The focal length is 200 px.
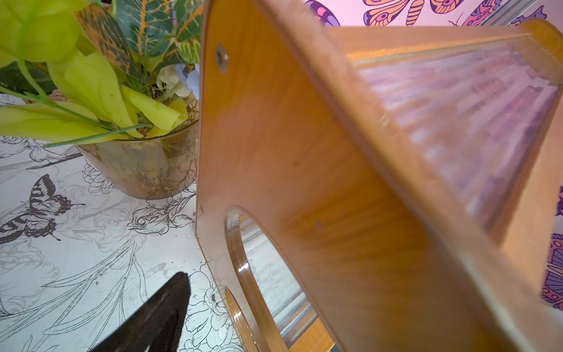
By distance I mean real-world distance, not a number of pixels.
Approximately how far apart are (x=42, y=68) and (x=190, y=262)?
24.0 centimetres

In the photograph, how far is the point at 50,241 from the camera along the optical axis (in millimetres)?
241

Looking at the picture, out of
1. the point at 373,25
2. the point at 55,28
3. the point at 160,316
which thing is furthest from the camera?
the point at 373,25

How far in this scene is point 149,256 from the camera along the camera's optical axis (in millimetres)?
268

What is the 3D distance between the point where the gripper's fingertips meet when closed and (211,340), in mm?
232

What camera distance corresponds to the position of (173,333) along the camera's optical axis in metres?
0.080

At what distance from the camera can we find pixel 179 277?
0.086 m

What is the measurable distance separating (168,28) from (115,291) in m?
0.285

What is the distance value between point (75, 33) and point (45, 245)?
25.7cm

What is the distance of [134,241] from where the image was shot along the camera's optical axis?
0.883 ft

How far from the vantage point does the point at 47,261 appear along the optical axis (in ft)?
0.764

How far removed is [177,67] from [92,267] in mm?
257

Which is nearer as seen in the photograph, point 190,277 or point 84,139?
point 84,139

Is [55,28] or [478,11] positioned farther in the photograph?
[478,11]

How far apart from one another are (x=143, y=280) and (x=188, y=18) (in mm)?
283

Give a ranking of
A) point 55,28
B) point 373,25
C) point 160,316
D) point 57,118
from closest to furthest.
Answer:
point 160,316, point 55,28, point 57,118, point 373,25

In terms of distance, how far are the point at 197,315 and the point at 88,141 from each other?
229 millimetres

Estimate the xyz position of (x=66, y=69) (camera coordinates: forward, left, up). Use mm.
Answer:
(128, 134, 63)

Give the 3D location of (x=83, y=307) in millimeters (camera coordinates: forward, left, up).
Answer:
(227, 218, -146)

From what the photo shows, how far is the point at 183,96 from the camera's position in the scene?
19.3cm

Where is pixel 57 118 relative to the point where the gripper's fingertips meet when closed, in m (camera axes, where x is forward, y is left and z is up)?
(0.046, 0.155, 0.087)

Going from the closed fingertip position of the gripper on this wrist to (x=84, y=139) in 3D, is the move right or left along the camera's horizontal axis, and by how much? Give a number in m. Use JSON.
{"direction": "left", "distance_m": 0.138}

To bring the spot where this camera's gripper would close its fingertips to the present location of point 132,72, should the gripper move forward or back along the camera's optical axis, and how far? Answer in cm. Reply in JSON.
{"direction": "forward", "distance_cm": 3.9}

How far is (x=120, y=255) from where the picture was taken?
0.847 ft

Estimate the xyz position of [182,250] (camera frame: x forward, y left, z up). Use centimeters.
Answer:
(28.3, 12.9, -10.4)

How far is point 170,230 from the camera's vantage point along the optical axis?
288 millimetres

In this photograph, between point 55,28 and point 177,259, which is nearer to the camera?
point 55,28
